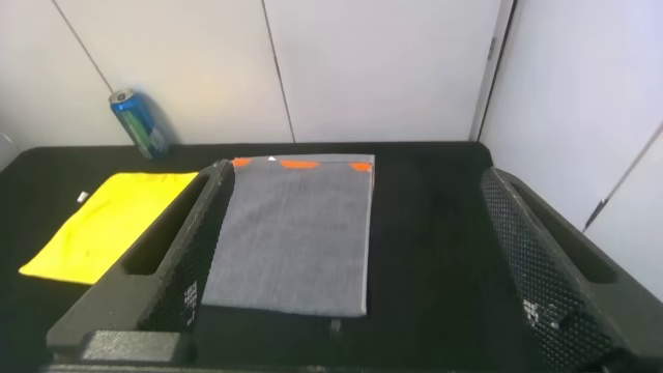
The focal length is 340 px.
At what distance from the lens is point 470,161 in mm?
707

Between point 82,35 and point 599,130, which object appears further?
point 82,35

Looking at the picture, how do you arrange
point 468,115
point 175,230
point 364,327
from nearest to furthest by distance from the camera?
point 175,230, point 364,327, point 468,115

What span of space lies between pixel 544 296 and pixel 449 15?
0.61 m

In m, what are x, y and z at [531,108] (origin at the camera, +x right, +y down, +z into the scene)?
(0.318, -0.129, 0.524)

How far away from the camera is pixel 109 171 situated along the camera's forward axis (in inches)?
32.28

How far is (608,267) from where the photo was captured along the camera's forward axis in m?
0.08

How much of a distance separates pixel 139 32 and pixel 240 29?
211mm

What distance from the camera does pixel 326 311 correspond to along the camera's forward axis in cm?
50.7

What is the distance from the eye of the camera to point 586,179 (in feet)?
1.30

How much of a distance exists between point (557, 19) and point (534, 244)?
49.7 cm

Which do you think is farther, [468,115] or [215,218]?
[468,115]

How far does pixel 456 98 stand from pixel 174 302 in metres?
0.71

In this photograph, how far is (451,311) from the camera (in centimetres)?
49.3

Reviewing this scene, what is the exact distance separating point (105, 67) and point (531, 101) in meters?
0.84

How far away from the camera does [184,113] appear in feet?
2.58

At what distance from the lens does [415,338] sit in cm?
47.2

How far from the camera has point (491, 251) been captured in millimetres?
553

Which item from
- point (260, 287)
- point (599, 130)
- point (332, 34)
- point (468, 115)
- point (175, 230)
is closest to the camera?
point (175, 230)

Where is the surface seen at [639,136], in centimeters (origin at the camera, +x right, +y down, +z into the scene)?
(30.0, -5.2, 32.1)

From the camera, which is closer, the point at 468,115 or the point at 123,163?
the point at 468,115

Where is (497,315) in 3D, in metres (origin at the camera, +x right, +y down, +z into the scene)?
(0.243, 0.180, 0.481)

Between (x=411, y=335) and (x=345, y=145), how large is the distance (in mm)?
447
